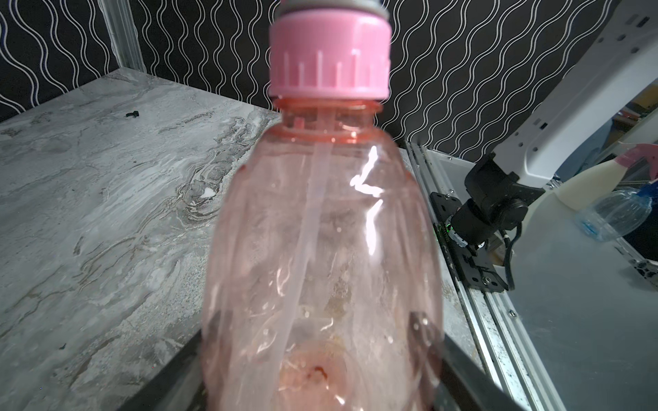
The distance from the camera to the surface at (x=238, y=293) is 64 mm.
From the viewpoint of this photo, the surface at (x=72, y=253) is 242 mm away.
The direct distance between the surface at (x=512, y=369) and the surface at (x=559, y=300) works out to 196 mm.
